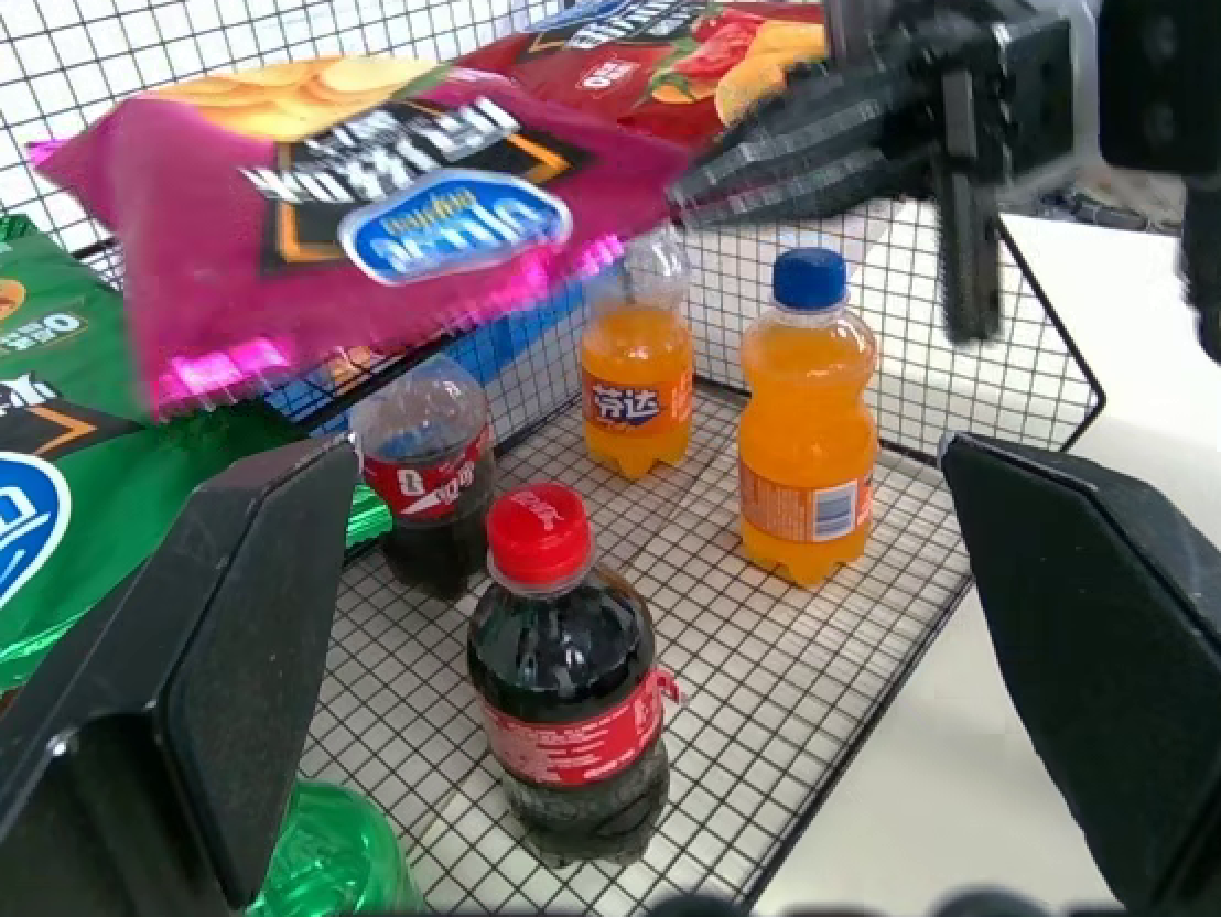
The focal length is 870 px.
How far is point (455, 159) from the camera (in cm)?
23.2
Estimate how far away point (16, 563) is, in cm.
16.0
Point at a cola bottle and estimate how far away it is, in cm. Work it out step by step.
Position in the image: (569, 682)
Edges: (481, 705), (653, 648)
Apparent size = √((653 − 481)² + (705 − 648)²) = 181 px
Actual size ≈ 5.7 cm
Distance from the camera = focal length × actual size ÷ apparent size = 870 × 5.7 ÷ 181 = 27.4 cm
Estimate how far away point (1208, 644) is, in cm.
6.3
